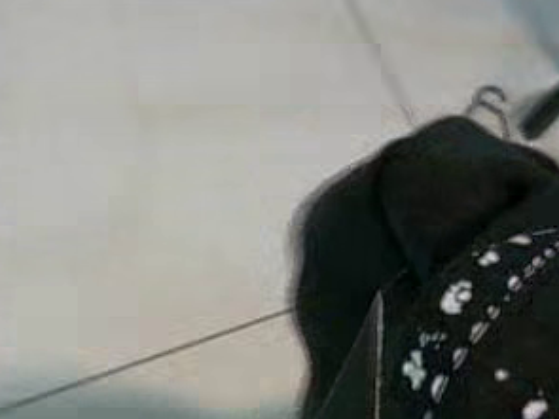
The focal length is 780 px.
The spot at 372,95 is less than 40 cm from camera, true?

no

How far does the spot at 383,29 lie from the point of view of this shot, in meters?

0.978 m

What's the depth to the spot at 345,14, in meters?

0.977 m

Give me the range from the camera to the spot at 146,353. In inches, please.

30.6 in

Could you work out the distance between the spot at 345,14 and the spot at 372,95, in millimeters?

123 mm

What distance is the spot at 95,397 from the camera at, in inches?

29.7 in

